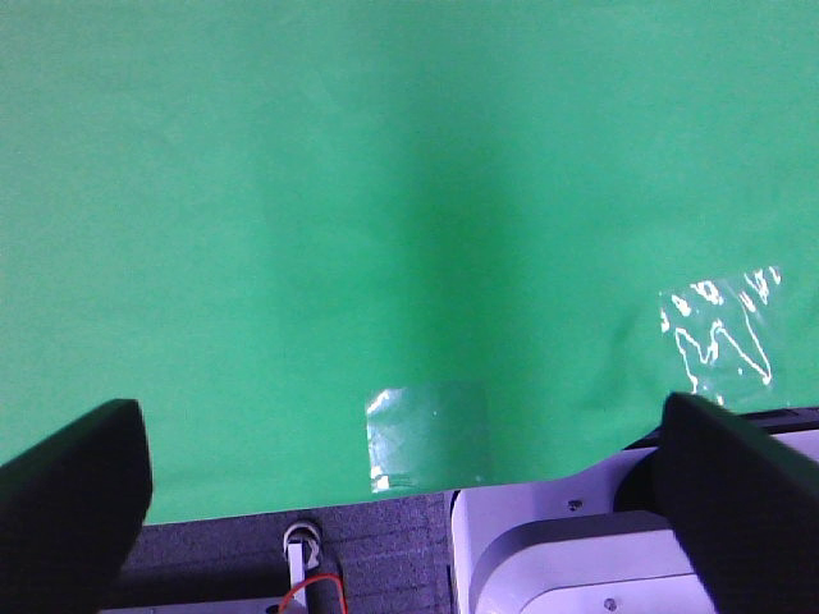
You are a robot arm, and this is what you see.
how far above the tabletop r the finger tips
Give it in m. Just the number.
0.200
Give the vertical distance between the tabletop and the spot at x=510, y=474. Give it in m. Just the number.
0.000
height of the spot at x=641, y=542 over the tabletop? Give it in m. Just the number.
0.042
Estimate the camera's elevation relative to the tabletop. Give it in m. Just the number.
0.317
